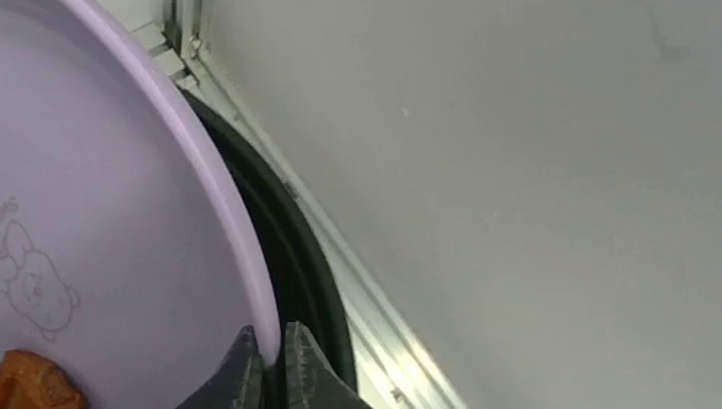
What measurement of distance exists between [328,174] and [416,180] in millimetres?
100

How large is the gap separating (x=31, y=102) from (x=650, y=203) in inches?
10.15

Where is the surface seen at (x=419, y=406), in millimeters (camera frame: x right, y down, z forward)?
(43, 152, 466)

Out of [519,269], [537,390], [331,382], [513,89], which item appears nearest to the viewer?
[331,382]

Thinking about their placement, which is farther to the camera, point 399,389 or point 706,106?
point 399,389

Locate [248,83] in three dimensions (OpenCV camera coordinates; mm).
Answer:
(-95, -100, 524)

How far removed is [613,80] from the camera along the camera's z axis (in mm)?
280

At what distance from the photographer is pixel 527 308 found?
39.4cm

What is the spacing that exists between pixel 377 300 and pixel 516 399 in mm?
123

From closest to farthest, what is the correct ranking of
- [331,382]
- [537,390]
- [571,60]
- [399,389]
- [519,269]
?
1. [331,382]
2. [571,60]
3. [519,269]
4. [537,390]
5. [399,389]

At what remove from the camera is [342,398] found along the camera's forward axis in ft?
0.315

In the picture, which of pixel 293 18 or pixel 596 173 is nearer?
pixel 596 173

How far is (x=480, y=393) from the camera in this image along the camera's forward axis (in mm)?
474

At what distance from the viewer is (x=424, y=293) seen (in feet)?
1.547

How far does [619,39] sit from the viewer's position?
0.269 m

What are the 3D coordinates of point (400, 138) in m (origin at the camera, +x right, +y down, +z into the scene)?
(0.023, -0.041, 0.407)

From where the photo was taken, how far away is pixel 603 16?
0.269 metres

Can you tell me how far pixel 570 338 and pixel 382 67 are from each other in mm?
195

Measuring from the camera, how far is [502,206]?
0.368 m

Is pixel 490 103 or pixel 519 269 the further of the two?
pixel 519 269

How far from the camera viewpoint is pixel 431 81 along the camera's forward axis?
0.361 meters

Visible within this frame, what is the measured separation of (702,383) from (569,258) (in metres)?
0.088

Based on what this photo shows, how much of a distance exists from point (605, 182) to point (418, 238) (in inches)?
6.26
